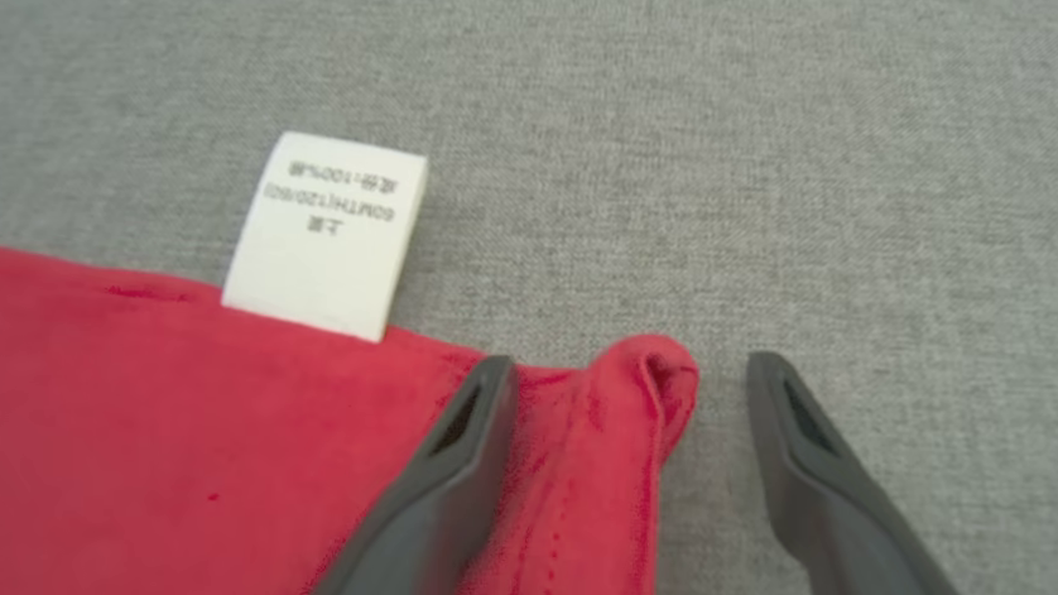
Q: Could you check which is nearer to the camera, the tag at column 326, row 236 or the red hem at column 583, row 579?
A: It looks like the red hem is nearer.
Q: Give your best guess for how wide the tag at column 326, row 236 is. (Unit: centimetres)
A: 2.7 cm
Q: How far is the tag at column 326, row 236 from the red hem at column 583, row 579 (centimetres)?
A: About 6.7 cm.
